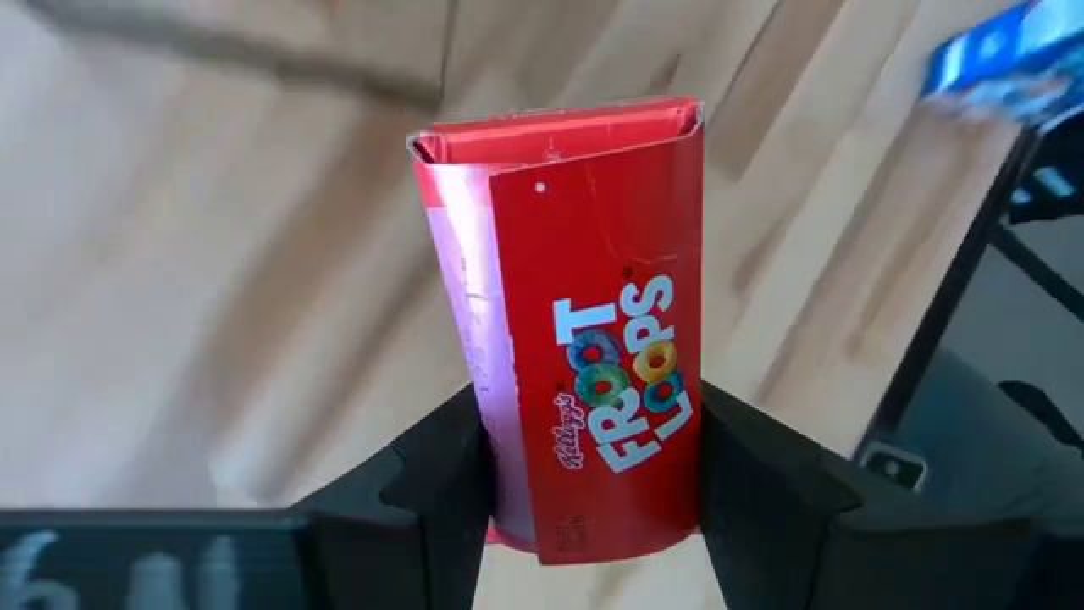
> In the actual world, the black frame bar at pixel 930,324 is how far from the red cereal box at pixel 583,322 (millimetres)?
The distance of the black frame bar at pixel 930,324 from the red cereal box at pixel 583,322 is about 436 millimetres.
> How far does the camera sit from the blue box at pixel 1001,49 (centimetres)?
The camera sees the blue box at pixel 1001,49 at a depth of 35.8 centimetres.
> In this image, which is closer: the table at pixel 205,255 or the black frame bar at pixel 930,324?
Weighing the table at pixel 205,255 against the black frame bar at pixel 930,324 for camera distance, the nearer is the table.
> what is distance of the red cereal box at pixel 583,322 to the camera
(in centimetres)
The red cereal box at pixel 583,322 has a depth from the camera of 7.2 centimetres.
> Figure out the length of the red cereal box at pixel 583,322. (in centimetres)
The physical length of the red cereal box at pixel 583,322 comes to roughly 6.6 centimetres.
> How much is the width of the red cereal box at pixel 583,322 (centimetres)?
The span of the red cereal box at pixel 583,322 from edge to edge is 3.3 centimetres.
